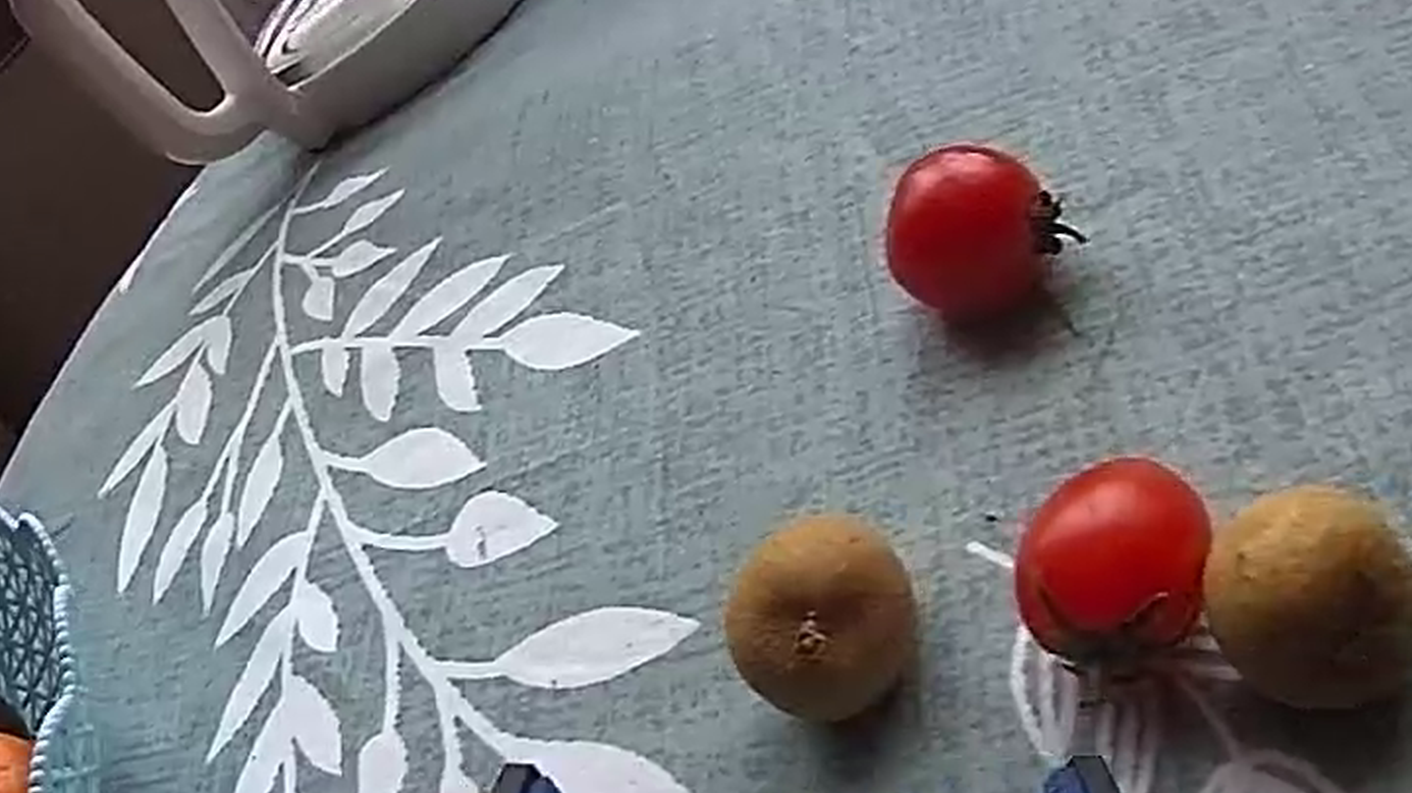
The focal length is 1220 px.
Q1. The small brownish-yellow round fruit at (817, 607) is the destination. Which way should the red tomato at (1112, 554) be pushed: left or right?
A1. Left

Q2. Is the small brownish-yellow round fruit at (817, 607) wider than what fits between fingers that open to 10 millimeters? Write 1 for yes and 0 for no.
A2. 1

